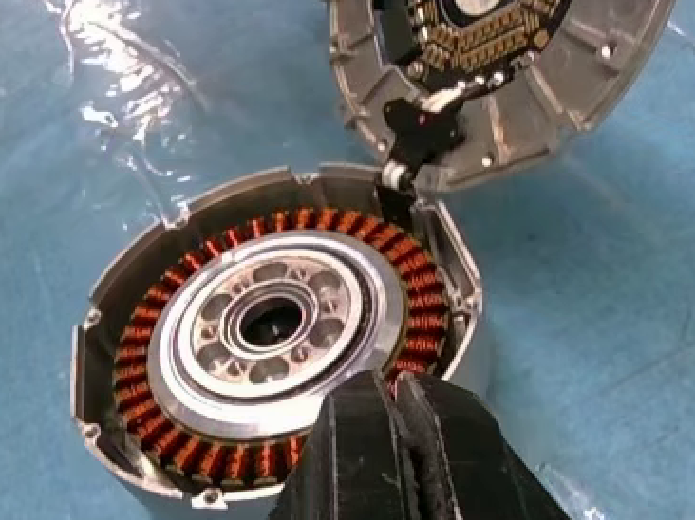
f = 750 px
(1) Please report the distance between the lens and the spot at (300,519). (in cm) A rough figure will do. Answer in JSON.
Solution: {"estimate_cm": 7}
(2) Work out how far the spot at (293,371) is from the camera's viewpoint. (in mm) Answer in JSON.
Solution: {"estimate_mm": 153}
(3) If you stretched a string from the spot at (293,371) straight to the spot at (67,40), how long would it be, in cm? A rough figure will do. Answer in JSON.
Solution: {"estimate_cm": 26}
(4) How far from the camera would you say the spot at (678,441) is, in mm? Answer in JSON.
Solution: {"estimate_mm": 154}
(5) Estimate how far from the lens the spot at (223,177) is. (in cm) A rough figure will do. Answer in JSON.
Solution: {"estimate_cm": 25}
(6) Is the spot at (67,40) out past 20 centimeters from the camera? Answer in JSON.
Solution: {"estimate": true}
